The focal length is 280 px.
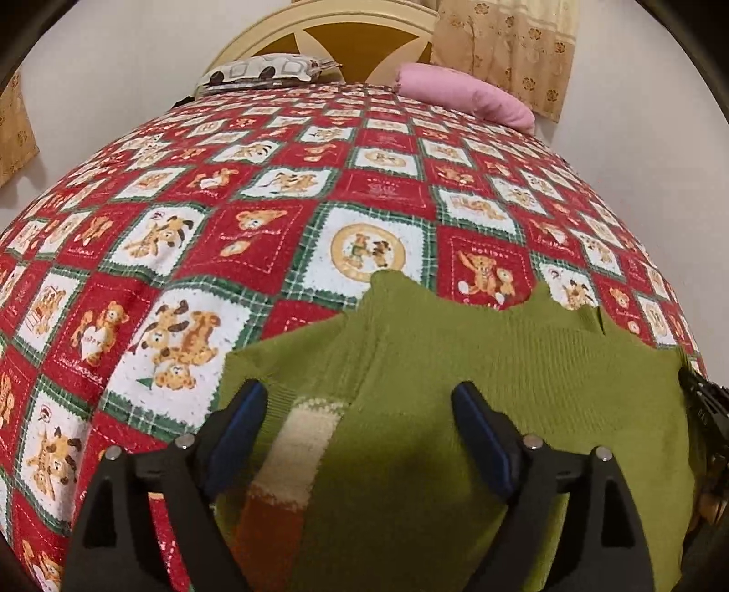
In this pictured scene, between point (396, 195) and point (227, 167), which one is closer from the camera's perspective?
point (396, 195)

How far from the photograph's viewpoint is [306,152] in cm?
30.1

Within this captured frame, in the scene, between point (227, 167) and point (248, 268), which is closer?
point (248, 268)

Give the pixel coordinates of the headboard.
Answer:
(356, 32)

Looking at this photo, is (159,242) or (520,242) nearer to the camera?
(159,242)

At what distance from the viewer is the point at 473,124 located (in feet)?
2.053

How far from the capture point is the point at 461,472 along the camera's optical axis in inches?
3.35

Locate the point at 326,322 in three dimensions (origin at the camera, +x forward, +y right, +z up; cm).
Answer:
(12.8, -1.4, -0.5)

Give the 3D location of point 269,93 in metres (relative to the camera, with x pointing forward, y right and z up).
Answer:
(0.700, -0.297, 0.739)

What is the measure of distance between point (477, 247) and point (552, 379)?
12.0 centimetres

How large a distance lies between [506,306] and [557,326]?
0.129 ft

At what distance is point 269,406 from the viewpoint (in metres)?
0.098

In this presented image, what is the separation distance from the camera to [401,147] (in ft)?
1.116

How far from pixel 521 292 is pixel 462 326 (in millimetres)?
84

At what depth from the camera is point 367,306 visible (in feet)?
0.428

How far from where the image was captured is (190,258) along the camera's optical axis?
16.7 centimetres

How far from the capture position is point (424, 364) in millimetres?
115

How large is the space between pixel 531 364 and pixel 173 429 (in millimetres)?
181
